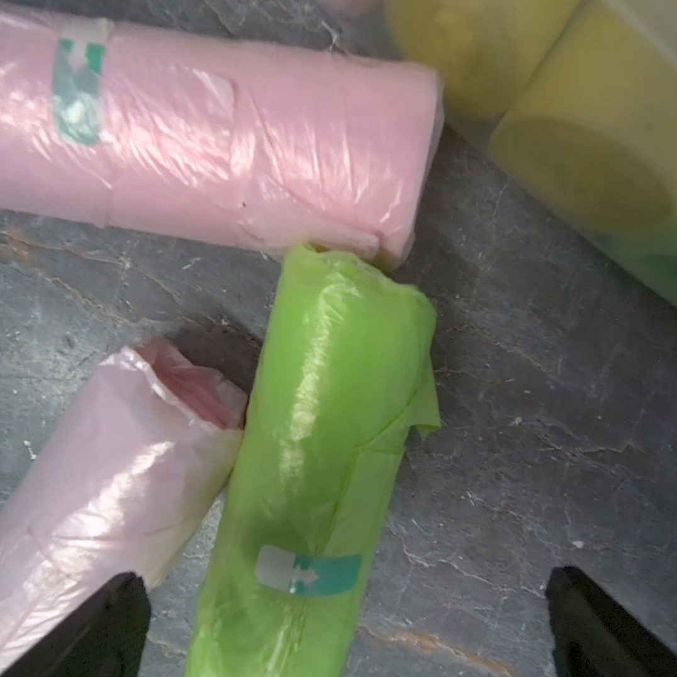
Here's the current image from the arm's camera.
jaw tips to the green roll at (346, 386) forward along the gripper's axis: 2.9 centimetres
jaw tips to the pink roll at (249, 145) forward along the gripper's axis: 5.2 centimetres
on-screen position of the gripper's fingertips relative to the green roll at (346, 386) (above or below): Below
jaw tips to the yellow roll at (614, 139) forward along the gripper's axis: 5.3 centimetres
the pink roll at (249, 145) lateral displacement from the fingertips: 2.4 centimetres left
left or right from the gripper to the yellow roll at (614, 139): Right
